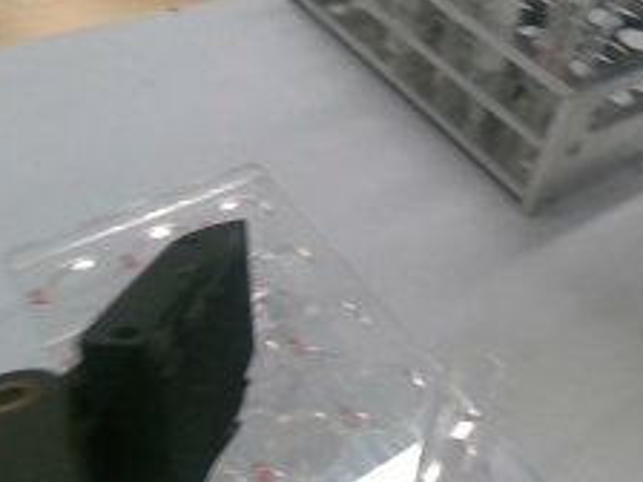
The depth of the surface at (357, 55) is 39 cm.
The depth of the metal rack near (506, 50) is 27 cm.
The depth of the surface at (179, 417) is 8 cm.
The depth of the surface at (446, 187) is 31 cm.
The depth of the surface at (331, 431) is 15 cm.
The depth of the surface at (242, 150) is 32 cm.
